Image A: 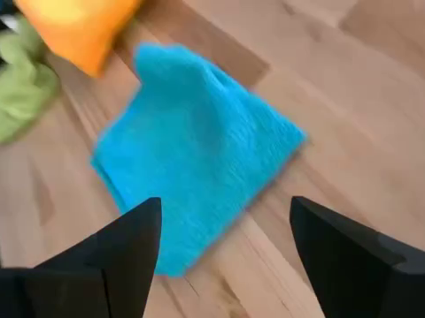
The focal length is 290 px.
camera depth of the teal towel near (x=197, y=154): 23 cm
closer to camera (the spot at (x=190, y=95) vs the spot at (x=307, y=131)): the spot at (x=307, y=131)
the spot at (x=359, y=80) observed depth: 18 cm
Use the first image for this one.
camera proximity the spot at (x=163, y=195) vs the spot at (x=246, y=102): the spot at (x=246, y=102)
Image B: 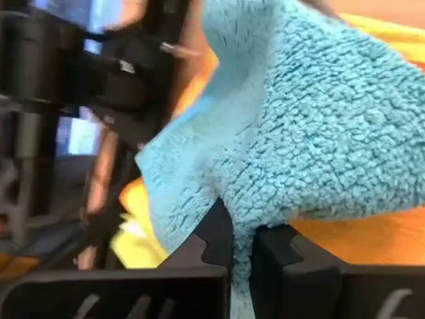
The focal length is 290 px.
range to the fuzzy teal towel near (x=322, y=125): 9 cm
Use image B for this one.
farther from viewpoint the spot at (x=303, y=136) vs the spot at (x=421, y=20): the spot at (x=421, y=20)
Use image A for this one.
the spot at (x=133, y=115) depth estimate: 27 cm
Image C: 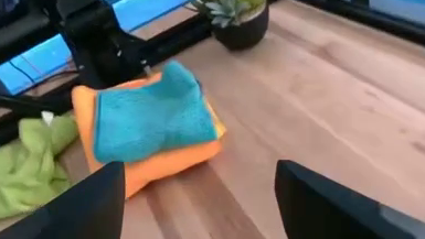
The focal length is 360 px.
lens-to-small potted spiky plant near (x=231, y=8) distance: 55 cm
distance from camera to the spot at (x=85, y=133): 44 cm
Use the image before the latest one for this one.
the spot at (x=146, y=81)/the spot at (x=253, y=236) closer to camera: the spot at (x=253, y=236)
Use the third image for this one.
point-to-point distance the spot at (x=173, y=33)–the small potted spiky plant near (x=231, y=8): 18 cm
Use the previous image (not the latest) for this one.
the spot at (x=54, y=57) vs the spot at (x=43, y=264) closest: the spot at (x=54, y=57)
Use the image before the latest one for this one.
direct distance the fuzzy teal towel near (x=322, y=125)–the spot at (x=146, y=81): 25 cm
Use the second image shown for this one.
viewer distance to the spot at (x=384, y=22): 16 cm
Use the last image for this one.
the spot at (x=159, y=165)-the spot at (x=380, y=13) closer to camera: the spot at (x=159, y=165)
